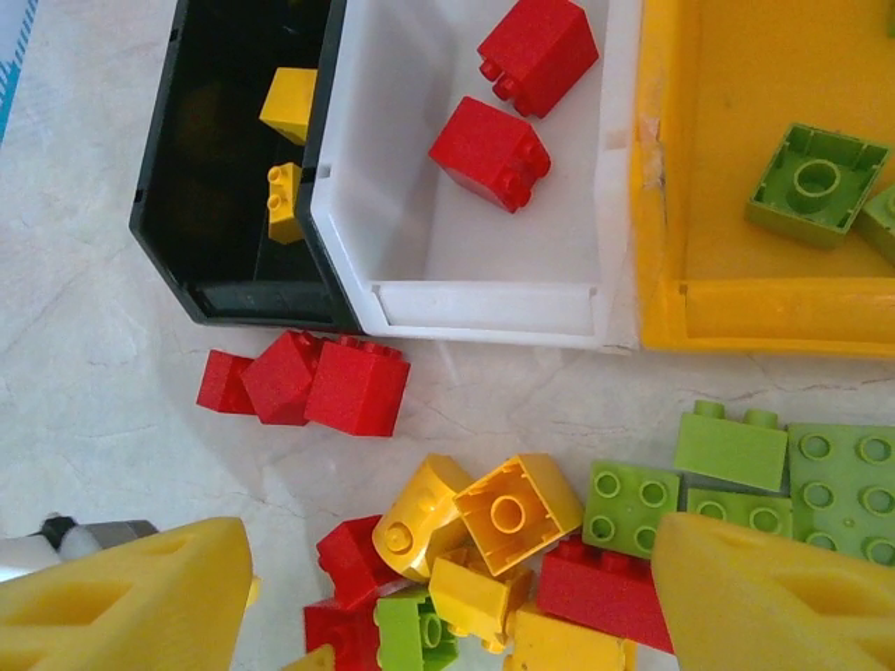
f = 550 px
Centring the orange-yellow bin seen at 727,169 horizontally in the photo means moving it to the left.
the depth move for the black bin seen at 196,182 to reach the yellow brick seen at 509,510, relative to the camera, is closer
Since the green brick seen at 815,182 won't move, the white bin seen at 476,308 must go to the right in the image to meet it.
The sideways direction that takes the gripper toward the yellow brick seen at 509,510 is right.
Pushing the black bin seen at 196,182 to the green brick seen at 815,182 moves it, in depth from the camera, closer
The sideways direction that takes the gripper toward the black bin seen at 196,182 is left.
